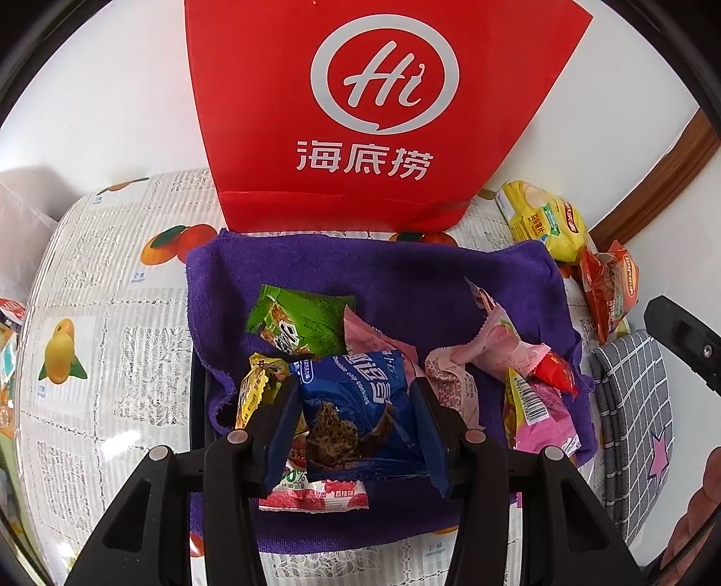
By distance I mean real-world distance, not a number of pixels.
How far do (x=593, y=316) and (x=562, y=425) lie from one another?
0.236 meters

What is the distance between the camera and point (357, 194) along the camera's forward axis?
0.205 m

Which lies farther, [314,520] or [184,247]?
[184,247]

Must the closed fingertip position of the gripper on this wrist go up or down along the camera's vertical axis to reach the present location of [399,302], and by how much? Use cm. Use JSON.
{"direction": "up", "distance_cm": 4.4}

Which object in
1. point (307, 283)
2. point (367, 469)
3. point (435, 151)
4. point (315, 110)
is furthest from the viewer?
point (307, 283)

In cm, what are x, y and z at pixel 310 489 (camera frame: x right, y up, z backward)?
(-2.6, -10.1, -13.5)

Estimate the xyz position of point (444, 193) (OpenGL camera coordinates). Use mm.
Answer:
(74, 101, -208)

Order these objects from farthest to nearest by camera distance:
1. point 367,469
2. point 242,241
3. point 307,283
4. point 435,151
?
point 307,283
point 242,241
point 435,151
point 367,469

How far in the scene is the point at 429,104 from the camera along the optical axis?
12.9cm

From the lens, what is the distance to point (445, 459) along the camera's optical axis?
2.73 inches

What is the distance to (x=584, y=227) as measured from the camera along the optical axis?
301 millimetres

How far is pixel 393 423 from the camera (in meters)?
0.106

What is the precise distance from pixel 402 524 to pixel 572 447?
132 millimetres

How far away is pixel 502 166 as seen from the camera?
304 mm

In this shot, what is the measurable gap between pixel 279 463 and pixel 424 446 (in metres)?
0.051

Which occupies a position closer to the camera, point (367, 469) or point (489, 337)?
point (367, 469)

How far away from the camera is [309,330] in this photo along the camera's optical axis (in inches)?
6.04

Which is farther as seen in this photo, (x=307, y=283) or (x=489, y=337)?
(x=307, y=283)

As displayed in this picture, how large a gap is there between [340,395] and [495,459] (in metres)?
0.065

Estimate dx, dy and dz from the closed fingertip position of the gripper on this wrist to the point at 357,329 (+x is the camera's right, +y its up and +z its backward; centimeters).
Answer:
(0.1, 2.6, -2.5)

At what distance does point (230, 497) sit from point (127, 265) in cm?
25.6

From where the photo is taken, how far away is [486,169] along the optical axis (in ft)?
0.600

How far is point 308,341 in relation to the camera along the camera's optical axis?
157 mm

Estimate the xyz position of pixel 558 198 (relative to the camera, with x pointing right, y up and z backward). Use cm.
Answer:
(28.5, 16.3, -28.9)

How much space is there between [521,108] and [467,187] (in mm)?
87

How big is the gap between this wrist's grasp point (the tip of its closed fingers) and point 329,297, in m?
0.060

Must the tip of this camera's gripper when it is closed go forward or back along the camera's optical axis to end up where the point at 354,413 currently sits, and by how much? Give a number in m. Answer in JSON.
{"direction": "back", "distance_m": 0.024}
